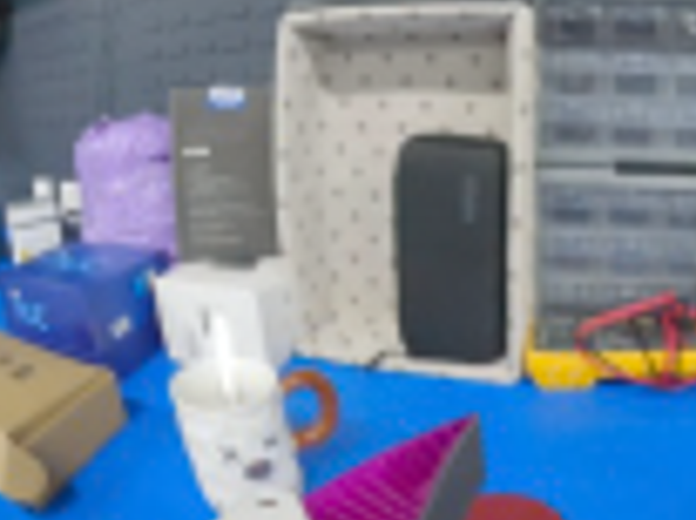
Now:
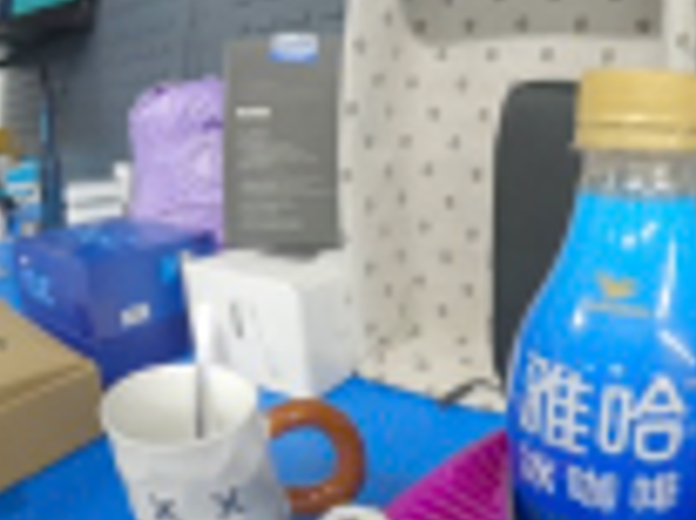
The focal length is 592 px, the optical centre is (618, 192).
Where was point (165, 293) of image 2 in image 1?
[139, 306]
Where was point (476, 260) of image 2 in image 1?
[378, 259]
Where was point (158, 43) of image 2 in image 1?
[73, 64]
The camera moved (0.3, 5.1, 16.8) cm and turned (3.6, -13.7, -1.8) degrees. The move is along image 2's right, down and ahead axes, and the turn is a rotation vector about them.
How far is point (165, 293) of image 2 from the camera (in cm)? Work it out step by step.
Match in image 1: (139, 306)
Lens distortion: too large to triangulate
Depth by eye ~ 39.8 cm
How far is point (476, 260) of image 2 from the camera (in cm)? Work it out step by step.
Match in image 1: (378, 259)
Lens distortion: too large to triangulate
Depth by eye ~ 48.2 cm
